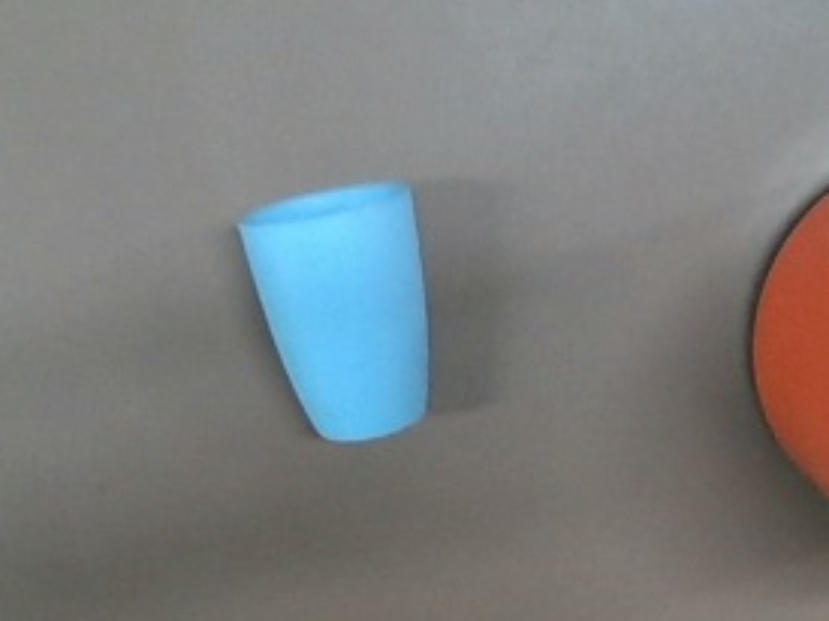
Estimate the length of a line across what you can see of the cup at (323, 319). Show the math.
Real size ≈ 7.4 cm
Edge pixels: (266, 329), (426, 302)
Apparent size = √((426 - 266)² + (329 - 302)²) = 162 px
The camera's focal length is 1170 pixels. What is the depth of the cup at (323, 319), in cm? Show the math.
Distance from the camera = focal length × real size / apparent size = 1170 × 7.4 / 162 = 53.4 cm
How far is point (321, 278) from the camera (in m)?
0.50
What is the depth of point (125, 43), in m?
0.53
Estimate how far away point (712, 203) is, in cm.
55.1
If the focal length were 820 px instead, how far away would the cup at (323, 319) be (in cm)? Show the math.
Distance from the camera = focal length × real size / apparent size = 820 × 7.4 / 162 = 37.5 cm
